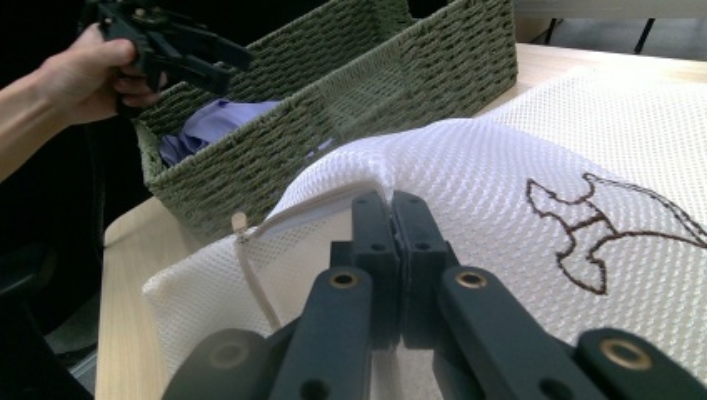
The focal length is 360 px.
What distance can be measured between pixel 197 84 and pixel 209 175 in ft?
0.332

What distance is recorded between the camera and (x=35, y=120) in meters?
0.337

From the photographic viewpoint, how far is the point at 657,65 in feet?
1.130

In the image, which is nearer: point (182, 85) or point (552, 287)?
point (552, 287)

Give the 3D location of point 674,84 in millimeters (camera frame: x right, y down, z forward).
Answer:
(273, -98, 305)

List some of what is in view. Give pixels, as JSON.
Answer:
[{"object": "white mesh bag", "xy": [516, 175]}]

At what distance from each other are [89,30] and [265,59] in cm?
22.5

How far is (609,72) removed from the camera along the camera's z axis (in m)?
0.360

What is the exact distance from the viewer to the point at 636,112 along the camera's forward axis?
0.298 metres

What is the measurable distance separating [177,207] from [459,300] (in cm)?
26.2

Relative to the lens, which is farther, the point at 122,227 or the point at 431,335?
the point at 122,227

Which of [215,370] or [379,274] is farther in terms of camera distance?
[379,274]

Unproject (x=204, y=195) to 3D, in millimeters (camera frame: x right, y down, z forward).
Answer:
(-116, -3, 283)

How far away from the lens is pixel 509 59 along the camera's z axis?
0.388 m

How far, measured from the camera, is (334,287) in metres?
0.069

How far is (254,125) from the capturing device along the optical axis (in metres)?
0.279

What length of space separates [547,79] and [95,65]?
44.9 cm

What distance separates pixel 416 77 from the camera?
1.108 ft
